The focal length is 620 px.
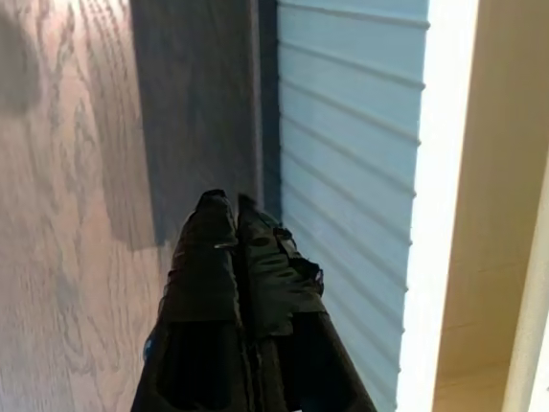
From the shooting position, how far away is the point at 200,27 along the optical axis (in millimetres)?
611

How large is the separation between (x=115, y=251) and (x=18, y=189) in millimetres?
125

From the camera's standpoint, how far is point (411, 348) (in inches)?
11.49

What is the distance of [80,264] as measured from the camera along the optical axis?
65.5cm

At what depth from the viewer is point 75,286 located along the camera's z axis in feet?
2.166

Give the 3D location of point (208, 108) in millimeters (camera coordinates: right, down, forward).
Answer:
(-70, -100, 642)

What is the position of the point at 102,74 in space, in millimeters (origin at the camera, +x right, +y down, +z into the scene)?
(-168, -129, 594)

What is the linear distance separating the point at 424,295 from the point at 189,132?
0.405 meters

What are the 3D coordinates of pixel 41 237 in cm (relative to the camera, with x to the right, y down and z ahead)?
(-24.8, 3.2, 62.8)

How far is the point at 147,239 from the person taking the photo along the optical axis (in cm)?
67.1

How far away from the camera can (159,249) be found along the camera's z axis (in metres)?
0.681

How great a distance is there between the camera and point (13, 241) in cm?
62.1

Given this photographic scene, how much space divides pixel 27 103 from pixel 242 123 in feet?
0.720

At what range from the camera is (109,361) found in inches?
27.83

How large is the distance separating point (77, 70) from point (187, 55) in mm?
109

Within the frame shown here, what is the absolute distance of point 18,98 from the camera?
0.575 meters

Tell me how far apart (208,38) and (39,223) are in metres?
0.256
